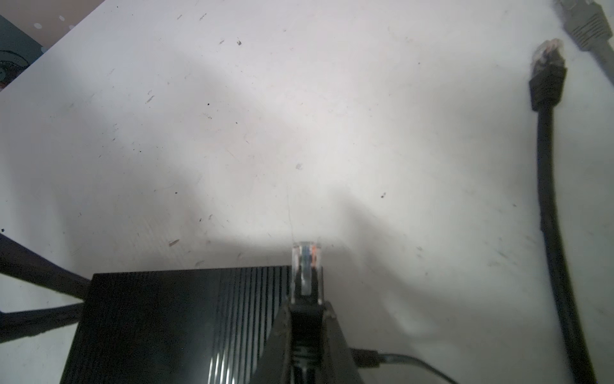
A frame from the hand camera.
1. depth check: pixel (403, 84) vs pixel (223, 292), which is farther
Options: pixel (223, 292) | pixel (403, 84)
pixel (403, 84)
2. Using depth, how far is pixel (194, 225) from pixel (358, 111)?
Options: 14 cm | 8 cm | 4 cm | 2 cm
14 cm
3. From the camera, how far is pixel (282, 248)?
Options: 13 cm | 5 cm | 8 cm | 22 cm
13 cm
